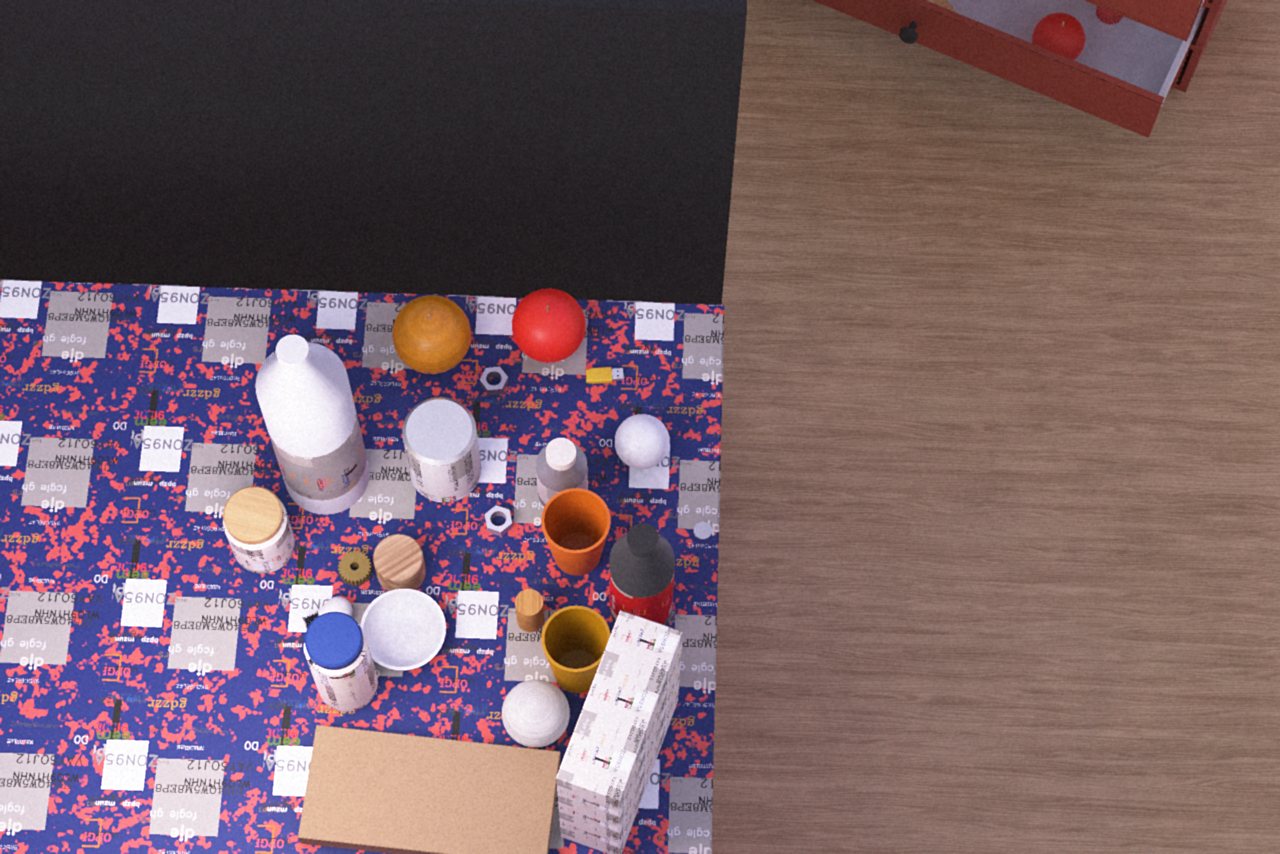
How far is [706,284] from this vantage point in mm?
3223

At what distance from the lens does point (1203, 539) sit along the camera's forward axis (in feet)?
11.453

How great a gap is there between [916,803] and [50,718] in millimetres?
1251

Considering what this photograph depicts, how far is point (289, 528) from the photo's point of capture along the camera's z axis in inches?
101.46

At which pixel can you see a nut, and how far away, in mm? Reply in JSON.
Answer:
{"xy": [495, 513], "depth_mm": 2632}

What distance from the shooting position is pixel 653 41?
8.843 feet

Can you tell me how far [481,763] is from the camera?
251.2cm

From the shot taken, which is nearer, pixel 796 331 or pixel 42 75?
pixel 42 75

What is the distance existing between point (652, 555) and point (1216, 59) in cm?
172.4

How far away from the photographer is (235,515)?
8.322 feet

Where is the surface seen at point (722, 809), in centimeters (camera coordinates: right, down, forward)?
(10.7, 49.8, 333.9)

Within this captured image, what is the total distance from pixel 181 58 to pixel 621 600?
2.564 feet

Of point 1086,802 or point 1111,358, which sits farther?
point 1111,358

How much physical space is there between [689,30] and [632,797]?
2.649ft

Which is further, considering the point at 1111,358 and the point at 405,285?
the point at 1111,358

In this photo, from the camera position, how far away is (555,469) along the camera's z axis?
2.557 m

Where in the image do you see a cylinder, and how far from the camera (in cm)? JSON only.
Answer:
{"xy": [529, 610], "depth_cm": 254.5}

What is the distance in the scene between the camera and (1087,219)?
3681 millimetres

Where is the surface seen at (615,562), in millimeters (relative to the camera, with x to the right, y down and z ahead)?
(-24, 130, 2462)
